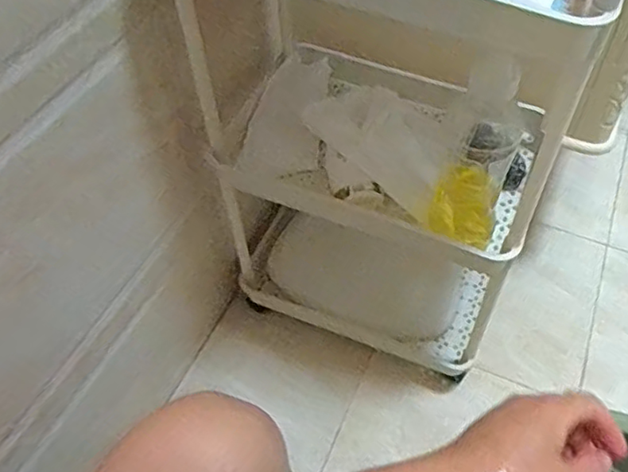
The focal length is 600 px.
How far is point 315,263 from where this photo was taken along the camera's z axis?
2.886ft

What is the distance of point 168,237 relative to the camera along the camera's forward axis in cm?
70.2

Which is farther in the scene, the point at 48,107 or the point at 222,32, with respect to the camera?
the point at 222,32

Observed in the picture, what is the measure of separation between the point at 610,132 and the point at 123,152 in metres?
0.558

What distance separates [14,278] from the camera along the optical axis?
0.523 meters

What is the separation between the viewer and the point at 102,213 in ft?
1.934

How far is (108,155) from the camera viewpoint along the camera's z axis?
1.868 feet

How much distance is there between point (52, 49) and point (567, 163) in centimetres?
86.6

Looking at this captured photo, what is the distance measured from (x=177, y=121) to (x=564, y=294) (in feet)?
2.083

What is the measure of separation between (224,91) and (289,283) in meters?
0.341

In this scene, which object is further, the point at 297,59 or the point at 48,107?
the point at 297,59

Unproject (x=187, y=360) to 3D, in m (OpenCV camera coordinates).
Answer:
(-0.168, 0.168, 0.849)

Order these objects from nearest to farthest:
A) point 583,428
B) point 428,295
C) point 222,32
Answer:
point 583,428
point 222,32
point 428,295

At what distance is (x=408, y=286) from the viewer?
0.858 metres

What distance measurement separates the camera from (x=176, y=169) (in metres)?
0.642

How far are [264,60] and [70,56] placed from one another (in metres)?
0.255

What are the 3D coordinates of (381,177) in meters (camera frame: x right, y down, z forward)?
(0.078, -0.066, 0.661)

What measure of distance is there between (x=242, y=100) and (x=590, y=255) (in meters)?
0.624

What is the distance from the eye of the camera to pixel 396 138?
26.14 inches

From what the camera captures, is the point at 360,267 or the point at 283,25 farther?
the point at 360,267

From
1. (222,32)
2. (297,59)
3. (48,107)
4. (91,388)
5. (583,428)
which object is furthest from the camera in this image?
(297,59)

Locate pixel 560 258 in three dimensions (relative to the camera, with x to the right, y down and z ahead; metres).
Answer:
(0.401, 0.035, 0.933)

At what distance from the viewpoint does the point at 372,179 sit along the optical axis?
66.1cm
